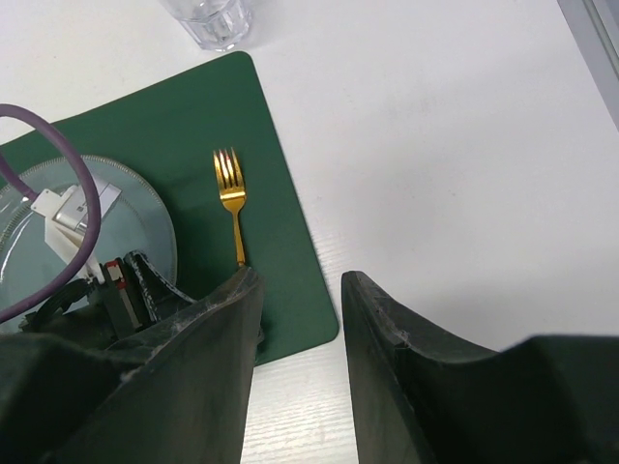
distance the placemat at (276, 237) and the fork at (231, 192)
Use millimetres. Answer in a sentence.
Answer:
distance from the placemat at (276, 237) to the fork at (231, 192) is roughly 60 mm
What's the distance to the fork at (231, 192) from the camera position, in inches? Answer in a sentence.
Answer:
In this image, the depth of the fork at (231, 192) is roughly 14.0 in.
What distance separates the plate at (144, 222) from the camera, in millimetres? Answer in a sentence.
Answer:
From the lens, the plate at (144, 222) is about 350 mm away.
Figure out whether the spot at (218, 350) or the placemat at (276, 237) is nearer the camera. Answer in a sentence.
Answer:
Depth-wise, of the placemat at (276, 237) and the spot at (218, 350), the nearer is the spot at (218, 350).
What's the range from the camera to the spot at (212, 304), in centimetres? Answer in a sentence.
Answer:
Seen from the camera, the spot at (212, 304) lies at a depth of 10.0 cm.
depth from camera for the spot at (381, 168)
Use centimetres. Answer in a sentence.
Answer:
From the viewpoint of this photo, the spot at (381, 168) is 34.6 cm away.
